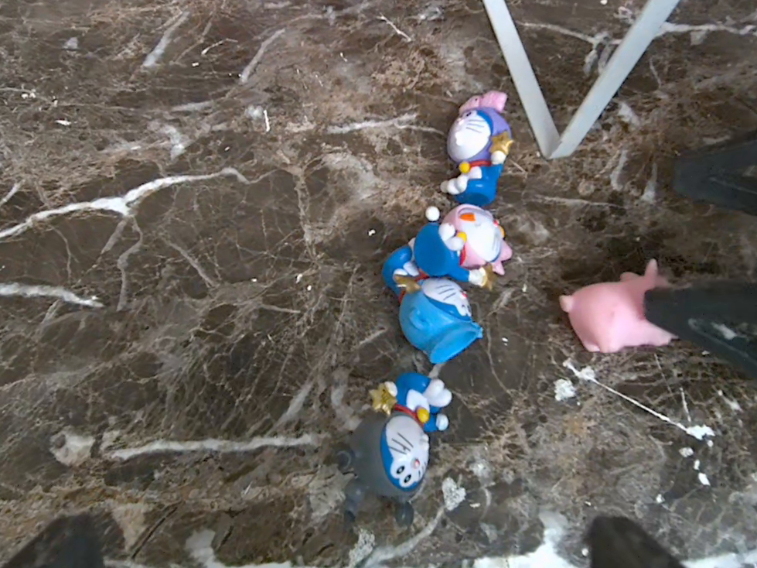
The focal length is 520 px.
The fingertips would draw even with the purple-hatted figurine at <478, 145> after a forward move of 7 inches.
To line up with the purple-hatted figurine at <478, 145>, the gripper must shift right.
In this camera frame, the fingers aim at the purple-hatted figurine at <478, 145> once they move up.
